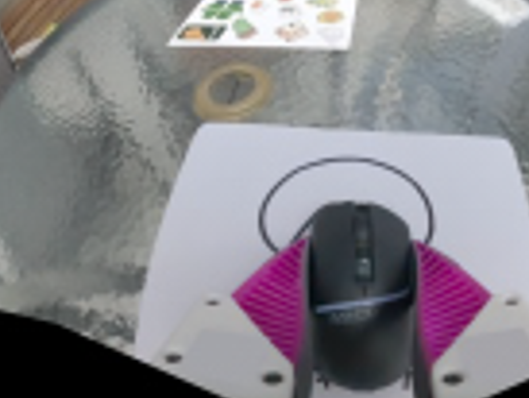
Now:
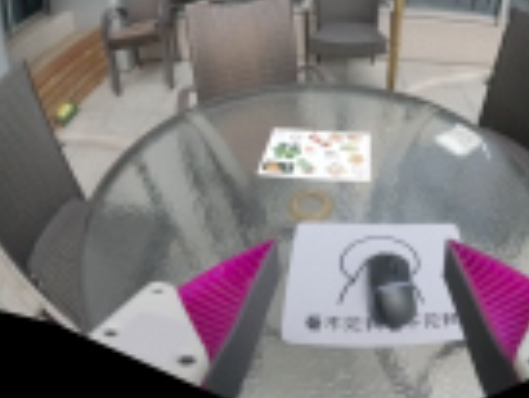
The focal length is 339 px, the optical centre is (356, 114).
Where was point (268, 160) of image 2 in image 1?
[189, 24]
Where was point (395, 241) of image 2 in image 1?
[380, 167]
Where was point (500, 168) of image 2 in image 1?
out of view
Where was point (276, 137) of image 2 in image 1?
out of view
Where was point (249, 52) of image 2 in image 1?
out of view
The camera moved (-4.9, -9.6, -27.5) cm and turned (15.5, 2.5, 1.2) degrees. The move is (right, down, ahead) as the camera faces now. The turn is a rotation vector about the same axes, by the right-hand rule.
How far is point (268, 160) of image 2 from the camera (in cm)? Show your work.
Match in image 1: (189, 24)
Lens distortion: too large to triangulate
Depth: about 66.2 cm
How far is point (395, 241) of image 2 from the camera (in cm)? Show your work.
Match in image 1: (380, 167)
Lens distortion: too large to triangulate
Depth: about 50.6 cm
